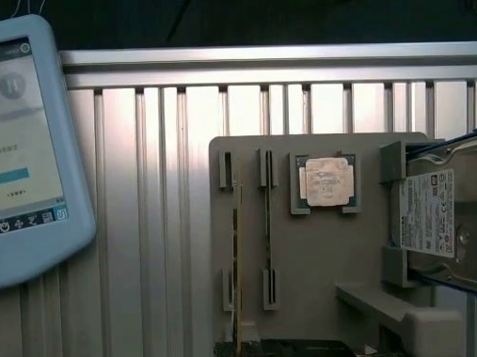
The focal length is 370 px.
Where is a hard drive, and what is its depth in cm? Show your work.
Pixel: (453, 211)
Opposite edges: (452, 140), (452, 287)
Size in the image = 287 - 140 = 147 px
Real size ≈ 10.5 cm
Depth = focal length · real size / size in the image = 370 · 10.5 / 147 = 26.4 cm
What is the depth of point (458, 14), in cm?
116.6
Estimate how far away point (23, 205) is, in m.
0.323
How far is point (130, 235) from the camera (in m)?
0.356
